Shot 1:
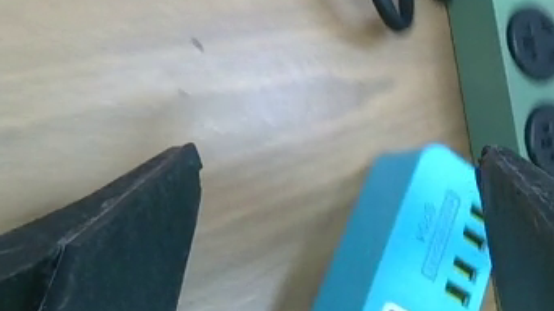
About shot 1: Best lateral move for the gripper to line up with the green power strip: right.
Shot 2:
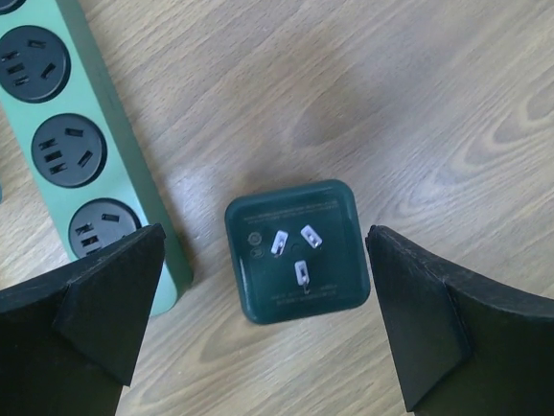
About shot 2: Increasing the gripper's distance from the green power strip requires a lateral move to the right.
